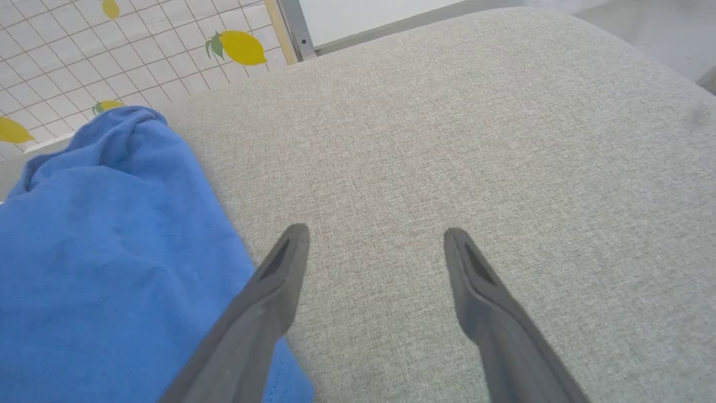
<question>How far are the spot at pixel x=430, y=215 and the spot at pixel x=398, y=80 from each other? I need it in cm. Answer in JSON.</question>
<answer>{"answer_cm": 13.9}</answer>
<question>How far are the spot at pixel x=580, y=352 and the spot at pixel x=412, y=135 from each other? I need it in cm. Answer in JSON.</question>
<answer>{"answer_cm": 15.3}</answer>
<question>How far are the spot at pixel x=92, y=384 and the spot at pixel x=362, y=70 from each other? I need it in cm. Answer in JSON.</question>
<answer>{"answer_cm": 27.7}</answer>
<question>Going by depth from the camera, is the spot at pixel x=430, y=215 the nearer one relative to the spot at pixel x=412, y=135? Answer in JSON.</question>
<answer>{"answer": true}</answer>
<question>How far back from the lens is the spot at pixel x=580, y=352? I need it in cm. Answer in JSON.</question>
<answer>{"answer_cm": 13.4}</answer>
